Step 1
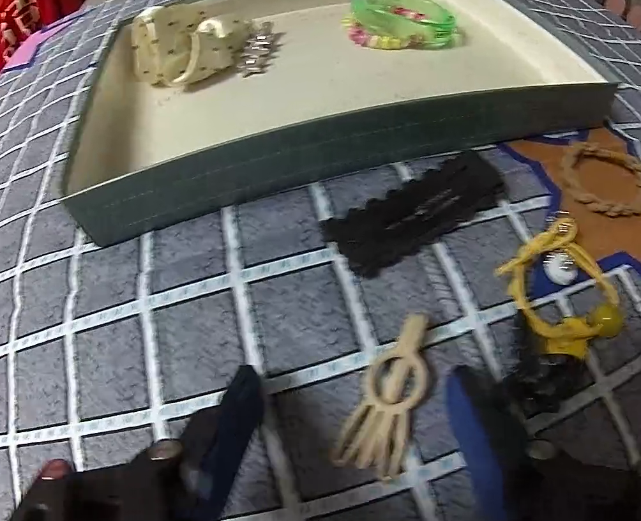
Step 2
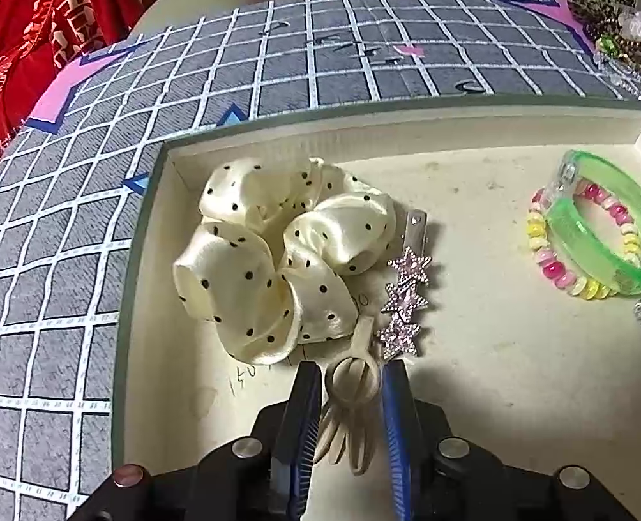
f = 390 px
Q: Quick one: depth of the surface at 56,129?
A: about 285 mm
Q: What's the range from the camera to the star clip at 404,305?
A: about 145 mm
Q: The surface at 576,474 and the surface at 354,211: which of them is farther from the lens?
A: the surface at 354,211
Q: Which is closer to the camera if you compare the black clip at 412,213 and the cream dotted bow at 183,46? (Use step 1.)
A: the black clip
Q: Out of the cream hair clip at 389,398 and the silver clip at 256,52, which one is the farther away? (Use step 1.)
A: the silver clip
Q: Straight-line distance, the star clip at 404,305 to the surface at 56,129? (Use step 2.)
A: about 336 mm
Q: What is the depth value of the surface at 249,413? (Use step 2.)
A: about 136 mm
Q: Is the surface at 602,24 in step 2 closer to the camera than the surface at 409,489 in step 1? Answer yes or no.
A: no
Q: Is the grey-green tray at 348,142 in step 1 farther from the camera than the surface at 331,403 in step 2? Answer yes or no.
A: yes
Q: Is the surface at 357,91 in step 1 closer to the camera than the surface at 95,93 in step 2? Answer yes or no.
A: yes
